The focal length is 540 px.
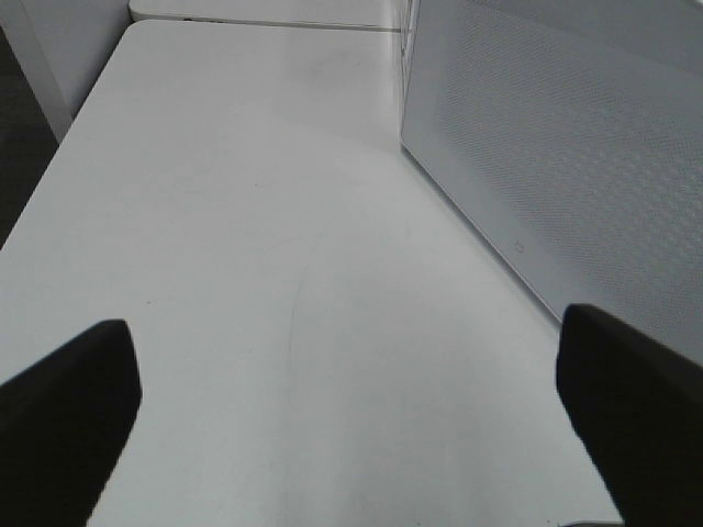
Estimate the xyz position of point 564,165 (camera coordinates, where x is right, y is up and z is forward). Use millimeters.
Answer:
(140, 49, 356)

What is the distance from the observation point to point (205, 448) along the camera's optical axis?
357 millimetres

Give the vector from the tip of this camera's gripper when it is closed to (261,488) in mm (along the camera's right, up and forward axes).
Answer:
(-55, -124, 222)

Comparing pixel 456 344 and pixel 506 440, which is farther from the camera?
pixel 456 344

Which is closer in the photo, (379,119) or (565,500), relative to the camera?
(565,500)

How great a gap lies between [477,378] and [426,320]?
58 mm

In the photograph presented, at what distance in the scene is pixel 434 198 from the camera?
51.3 cm

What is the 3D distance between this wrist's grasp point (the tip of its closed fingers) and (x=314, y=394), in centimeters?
27.4

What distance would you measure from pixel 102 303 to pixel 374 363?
217mm

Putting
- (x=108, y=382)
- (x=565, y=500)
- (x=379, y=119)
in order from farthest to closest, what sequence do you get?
1. (x=379, y=119)
2. (x=565, y=500)
3. (x=108, y=382)

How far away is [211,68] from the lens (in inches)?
25.29

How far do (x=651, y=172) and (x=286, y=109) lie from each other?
393 millimetres

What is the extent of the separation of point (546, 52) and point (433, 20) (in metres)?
0.124

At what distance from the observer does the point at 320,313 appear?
1.398 ft

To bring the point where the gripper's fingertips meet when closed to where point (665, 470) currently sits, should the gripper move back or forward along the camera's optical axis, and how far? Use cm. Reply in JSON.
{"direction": "back", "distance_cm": 3.2}

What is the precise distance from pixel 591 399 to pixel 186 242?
1.337 feet

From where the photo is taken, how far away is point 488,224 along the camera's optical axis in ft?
1.515

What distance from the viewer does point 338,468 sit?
0.351 metres

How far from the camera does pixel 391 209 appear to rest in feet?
1.646

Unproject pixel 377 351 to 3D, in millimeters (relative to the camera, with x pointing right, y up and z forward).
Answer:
(21, -84, 405)

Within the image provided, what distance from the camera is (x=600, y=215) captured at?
34.3 centimetres

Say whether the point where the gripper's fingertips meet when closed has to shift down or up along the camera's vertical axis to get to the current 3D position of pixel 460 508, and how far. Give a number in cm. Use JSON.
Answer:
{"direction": "down", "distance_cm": 13.5}

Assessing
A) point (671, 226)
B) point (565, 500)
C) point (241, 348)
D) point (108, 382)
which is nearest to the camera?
point (108, 382)

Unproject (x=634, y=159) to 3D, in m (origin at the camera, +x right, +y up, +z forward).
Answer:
(0.159, 0.045, 0.306)

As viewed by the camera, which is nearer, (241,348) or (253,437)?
(253,437)

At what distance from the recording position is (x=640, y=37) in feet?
0.908

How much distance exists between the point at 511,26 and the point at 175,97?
38.8 centimetres
